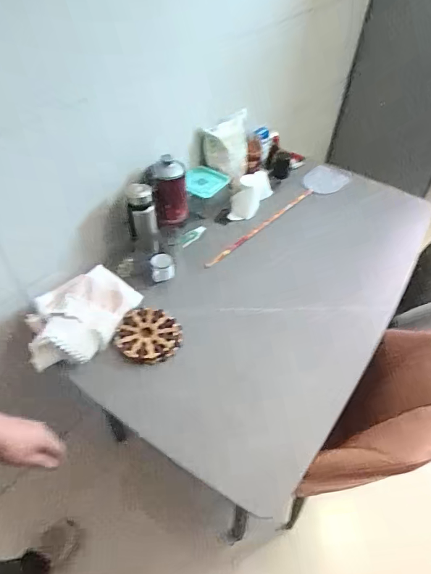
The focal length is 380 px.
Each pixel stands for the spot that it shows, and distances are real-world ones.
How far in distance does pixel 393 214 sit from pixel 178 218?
759 millimetres

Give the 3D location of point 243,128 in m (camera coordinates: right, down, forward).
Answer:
(0.111, -0.625, 1.506)

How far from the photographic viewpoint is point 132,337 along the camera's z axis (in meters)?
1.011

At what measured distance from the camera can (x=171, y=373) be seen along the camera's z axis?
972 mm

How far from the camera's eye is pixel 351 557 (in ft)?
4.113

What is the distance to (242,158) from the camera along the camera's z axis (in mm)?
1483

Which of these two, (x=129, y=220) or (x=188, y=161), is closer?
(x=129, y=220)

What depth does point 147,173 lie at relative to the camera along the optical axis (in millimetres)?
1171

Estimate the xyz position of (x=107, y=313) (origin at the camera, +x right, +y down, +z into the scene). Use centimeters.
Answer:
(-28.7, 7.2, 101.5)

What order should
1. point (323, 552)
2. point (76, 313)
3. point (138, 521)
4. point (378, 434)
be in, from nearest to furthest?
point (378, 434), point (76, 313), point (323, 552), point (138, 521)

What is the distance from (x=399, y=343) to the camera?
0.947 m

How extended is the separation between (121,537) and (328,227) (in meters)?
1.393

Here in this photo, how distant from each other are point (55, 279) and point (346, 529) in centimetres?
128.0

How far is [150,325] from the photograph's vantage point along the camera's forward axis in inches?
40.78

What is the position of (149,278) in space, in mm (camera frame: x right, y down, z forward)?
(-196, -25, 1137)

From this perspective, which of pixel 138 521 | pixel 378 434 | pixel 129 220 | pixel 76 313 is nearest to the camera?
pixel 378 434

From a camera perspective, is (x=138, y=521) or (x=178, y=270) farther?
(x=138, y=521)

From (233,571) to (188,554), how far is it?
17.7 cm

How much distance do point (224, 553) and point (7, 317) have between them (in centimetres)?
112.9

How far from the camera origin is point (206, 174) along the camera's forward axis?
1.357 m

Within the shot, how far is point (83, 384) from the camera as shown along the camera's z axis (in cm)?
95.5

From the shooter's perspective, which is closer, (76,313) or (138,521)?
(76,313)

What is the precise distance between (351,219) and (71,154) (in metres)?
0.972
